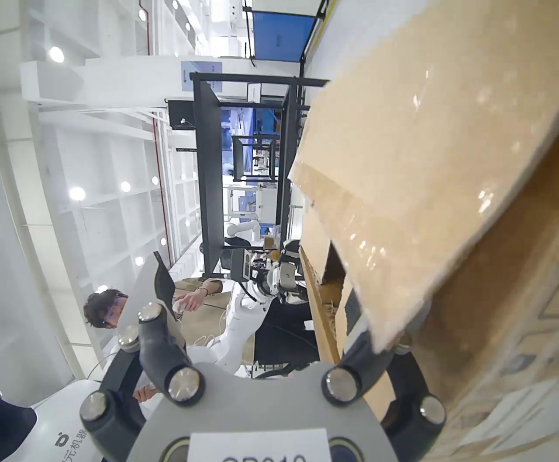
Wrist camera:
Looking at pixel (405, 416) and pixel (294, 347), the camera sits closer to pixel (405, 416).
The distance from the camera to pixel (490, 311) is 7.9 cm.
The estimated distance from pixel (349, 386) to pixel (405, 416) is 3.1 cm.
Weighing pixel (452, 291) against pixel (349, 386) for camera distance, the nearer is pixel (349, 386).
